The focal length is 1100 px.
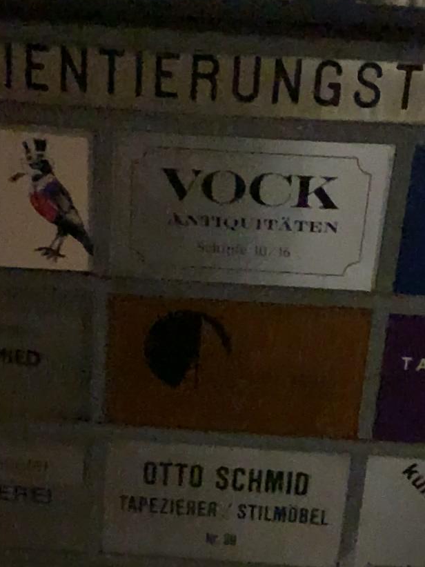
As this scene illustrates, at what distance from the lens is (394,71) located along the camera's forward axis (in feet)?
4.23

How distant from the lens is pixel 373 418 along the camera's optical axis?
1.42 meters

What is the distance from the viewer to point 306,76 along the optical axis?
4.25ft

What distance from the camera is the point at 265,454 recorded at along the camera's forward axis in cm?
144

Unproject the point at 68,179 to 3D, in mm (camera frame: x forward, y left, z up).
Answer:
(1346, 175, 125)

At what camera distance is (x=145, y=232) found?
1364mm

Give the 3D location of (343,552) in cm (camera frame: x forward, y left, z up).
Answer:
(149, -18, -37)

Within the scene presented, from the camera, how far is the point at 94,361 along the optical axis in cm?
142

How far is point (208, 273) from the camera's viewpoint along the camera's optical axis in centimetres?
138

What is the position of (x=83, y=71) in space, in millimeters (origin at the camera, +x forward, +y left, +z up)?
(1304, 150, 246)

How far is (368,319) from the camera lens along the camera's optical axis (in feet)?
4.54

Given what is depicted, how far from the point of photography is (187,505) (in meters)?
1.47
